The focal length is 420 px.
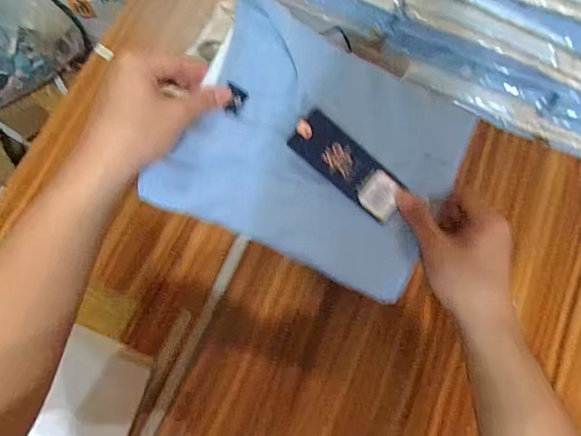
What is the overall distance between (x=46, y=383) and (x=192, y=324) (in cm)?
18.6

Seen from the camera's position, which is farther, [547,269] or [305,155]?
[547,269]

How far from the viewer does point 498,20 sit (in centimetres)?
42.6

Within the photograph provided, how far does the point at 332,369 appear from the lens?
48.3 cm

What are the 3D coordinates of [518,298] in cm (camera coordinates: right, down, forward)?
(27.6, 9.7, 50.7)

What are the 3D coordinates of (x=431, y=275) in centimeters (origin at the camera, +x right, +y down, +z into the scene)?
(12.5, 5.1, 37.2)

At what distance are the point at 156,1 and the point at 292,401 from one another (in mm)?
545

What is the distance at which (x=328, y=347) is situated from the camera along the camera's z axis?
1.602 ft

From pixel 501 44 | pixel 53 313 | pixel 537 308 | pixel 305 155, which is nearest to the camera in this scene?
pixel 53 313

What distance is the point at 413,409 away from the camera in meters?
0.473

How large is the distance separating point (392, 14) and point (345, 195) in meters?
0.217

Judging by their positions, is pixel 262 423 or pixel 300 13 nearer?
pixel 262 423

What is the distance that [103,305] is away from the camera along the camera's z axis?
1.618 feet

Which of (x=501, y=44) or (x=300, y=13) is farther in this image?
(x=300, y=13)

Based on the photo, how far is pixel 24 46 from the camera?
107.3 centimetres

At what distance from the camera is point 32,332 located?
307 mm

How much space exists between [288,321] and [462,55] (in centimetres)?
36.4

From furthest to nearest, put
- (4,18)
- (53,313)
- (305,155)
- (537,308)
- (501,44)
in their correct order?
(4,18) > (537,308) > (501,44) > (305,155) > (53,313)

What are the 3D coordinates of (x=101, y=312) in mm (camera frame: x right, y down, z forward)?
(-216, 109, 491)

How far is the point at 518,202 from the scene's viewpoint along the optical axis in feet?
1.750

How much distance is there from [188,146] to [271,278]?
195mm

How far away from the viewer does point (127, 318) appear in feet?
1.618

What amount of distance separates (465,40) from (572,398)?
1.384 feet
